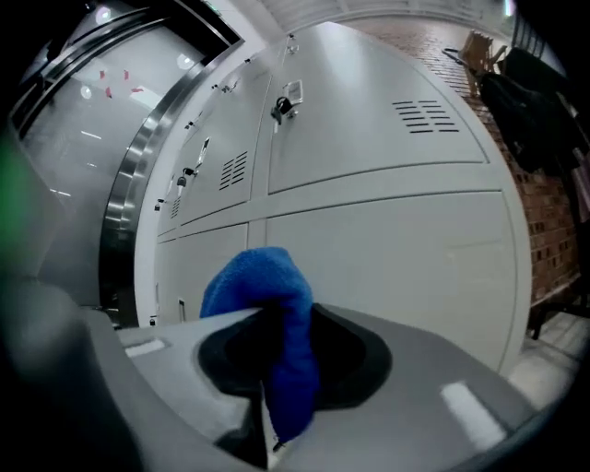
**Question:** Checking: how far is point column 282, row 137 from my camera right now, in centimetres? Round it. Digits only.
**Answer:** 19

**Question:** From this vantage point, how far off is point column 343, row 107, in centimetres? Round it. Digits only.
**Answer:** 15

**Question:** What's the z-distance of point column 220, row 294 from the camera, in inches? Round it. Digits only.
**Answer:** 3

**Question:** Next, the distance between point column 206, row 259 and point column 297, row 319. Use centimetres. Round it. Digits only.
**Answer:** 20

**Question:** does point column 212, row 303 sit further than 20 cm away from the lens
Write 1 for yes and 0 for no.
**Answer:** 0

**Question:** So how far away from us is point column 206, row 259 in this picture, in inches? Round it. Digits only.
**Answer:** 8

